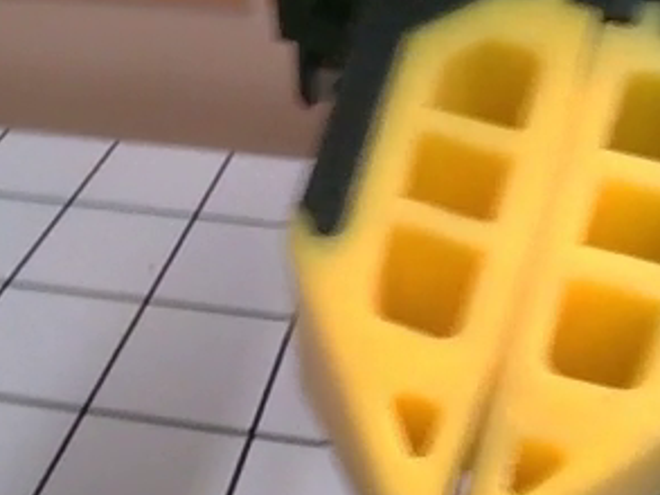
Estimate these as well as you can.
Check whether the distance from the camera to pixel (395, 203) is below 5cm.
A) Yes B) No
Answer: B)
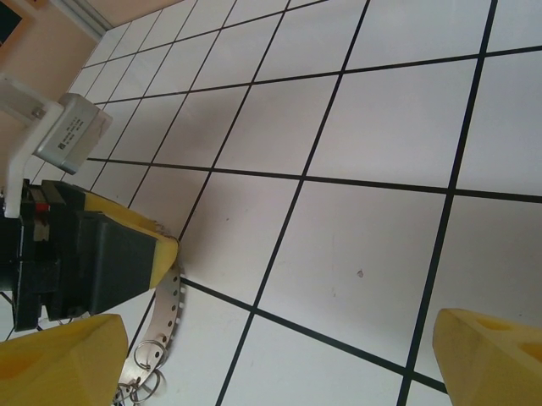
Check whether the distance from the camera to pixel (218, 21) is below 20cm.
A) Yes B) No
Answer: B)
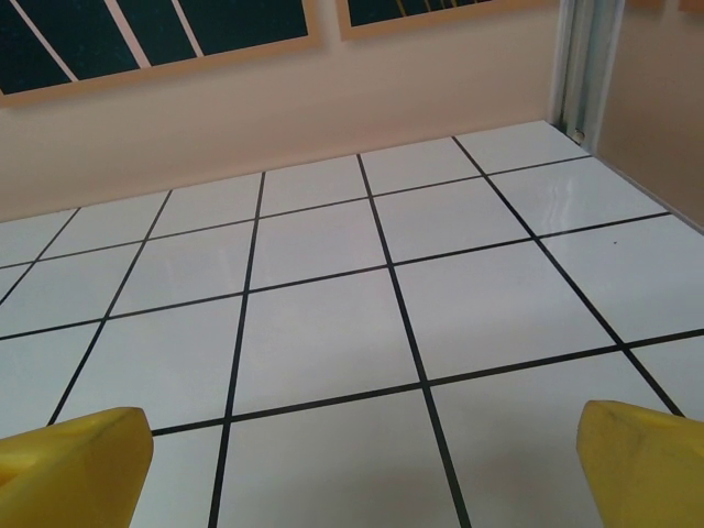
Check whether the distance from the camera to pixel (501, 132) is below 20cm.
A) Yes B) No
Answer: B)
